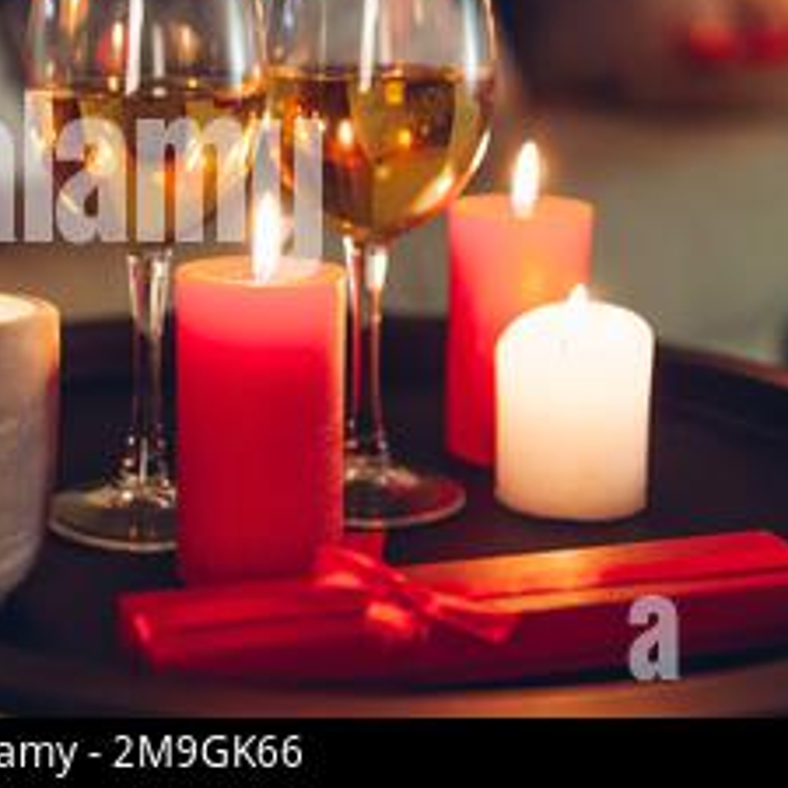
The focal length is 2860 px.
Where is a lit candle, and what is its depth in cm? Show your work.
Pixel: (257, 408)
Opposite edges: (250, 576), (267, 197)
Apparent size = √((267 − 250)² + (576 − 197)²) = 379 px
Actual size ≈ 11.9 cm
Depth = focal length × actual size ÷ apparent size = 2860 × 11.9 ÷ 379 = 89.8 cm
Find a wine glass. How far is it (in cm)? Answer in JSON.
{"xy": [124, 89], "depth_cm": 93.9}
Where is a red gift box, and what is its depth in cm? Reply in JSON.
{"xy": [492, 611], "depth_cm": 85.0}
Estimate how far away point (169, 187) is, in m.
0.95
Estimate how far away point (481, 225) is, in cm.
105.2
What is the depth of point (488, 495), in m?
1.03
